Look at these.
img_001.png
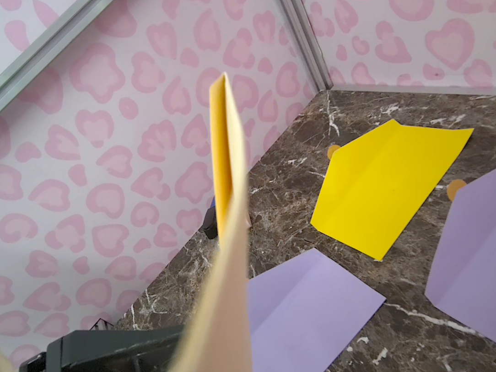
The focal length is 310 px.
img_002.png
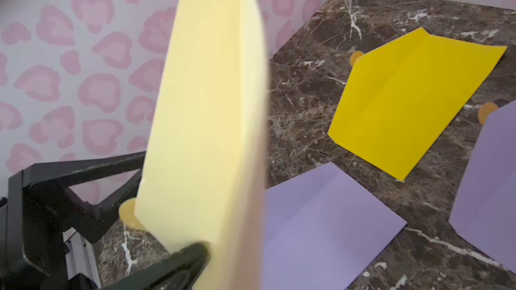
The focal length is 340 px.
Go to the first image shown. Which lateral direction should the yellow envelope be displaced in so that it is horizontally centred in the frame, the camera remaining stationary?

Left.

